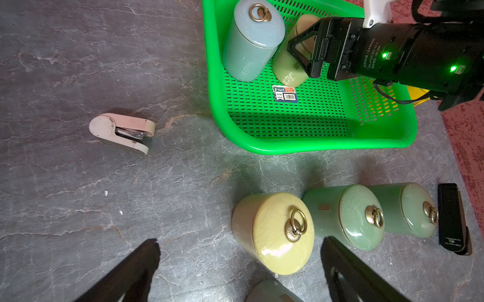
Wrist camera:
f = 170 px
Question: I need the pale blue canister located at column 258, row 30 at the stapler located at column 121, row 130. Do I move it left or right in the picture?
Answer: Left

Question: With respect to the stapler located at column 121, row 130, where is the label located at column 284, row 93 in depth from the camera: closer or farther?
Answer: Farther

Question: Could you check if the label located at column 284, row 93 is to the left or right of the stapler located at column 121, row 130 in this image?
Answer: Right

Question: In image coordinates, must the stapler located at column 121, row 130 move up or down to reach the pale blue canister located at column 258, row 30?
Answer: Up

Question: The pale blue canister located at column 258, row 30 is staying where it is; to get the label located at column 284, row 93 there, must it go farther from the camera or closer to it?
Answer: Closer

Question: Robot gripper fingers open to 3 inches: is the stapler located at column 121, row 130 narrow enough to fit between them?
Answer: Yep

